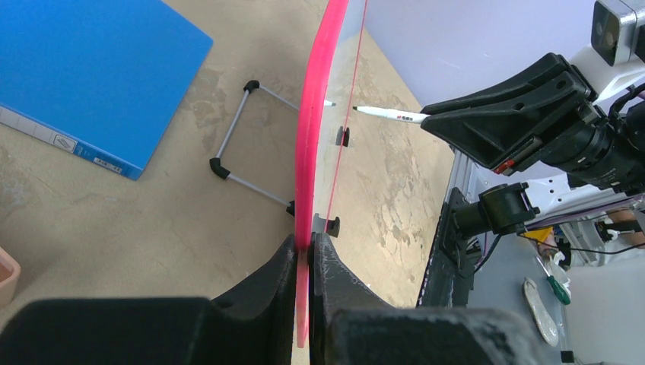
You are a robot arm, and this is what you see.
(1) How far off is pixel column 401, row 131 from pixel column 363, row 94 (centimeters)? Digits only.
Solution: 11.7
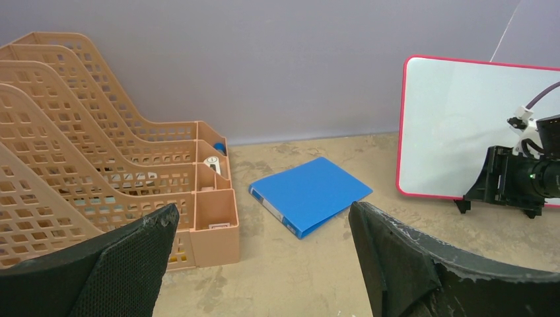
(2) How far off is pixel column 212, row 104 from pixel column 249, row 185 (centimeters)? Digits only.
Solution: 21.4
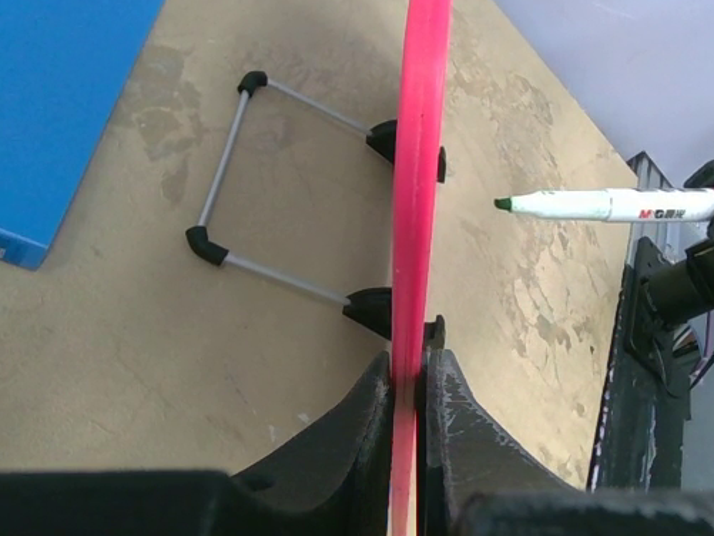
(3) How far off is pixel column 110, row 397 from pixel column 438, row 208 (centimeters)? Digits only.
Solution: 29.7
